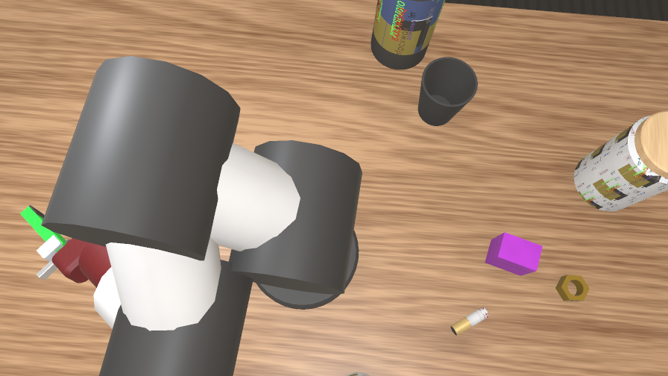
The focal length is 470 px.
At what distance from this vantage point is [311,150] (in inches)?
16.11

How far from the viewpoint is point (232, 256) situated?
406 mm

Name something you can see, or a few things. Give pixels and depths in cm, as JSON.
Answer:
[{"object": "nut", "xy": [578, 283], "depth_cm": 62.0}, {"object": "battery", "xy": [470, 321], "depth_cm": 59.7}, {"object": "block", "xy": [514, 254], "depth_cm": 58.8}, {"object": "cup", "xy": [445, 89], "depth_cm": 68.8}]

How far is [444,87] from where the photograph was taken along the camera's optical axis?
686 millimetres

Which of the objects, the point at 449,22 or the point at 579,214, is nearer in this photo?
the point at 579,214

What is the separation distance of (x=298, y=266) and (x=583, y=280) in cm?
43.0

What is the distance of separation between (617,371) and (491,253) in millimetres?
214

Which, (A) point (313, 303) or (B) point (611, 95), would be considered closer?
(A) point (313, 303)

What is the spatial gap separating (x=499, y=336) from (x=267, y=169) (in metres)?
0.41

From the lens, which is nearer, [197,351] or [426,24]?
[197,351]

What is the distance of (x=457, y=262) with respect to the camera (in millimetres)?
634

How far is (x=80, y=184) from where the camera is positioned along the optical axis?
0.29 meters

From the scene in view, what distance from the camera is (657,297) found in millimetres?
626

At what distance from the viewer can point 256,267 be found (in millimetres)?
382

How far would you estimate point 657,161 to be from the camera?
1.717 ft

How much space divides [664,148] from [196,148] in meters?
0.51

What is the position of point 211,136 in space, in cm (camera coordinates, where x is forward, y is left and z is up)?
(32.9, 8.6, 3.6)

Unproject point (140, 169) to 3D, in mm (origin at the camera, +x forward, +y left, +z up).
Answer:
(294, 122, 12)
